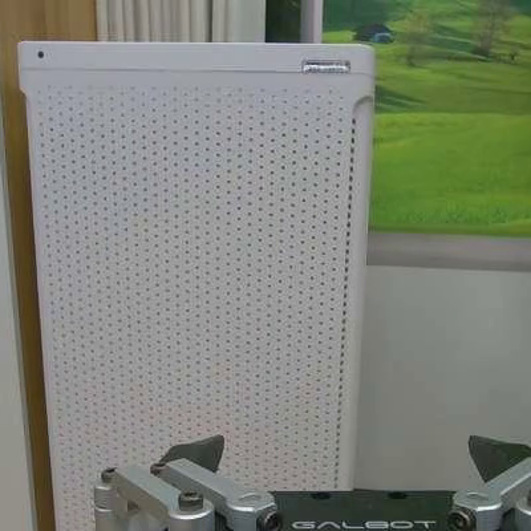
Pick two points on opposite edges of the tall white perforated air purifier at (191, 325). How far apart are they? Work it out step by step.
True size: about 54.1 cm
Edge pixels: (41, 325), (359, 325)
Size in the image = 359 - 41 = 318 px
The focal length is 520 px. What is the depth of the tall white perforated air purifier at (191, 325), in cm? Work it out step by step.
Depth = focal length * true size / size in the image = 520 * 54.1 / 318 = 88.5 cm
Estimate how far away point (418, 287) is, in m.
1.337
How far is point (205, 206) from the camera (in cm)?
82.4
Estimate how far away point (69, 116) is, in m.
0.811
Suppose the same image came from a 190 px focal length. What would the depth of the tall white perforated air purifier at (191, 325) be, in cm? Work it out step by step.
Depth = focal length * true size / size in the image = 190 * 54.1 / 318 = 32.3 cm
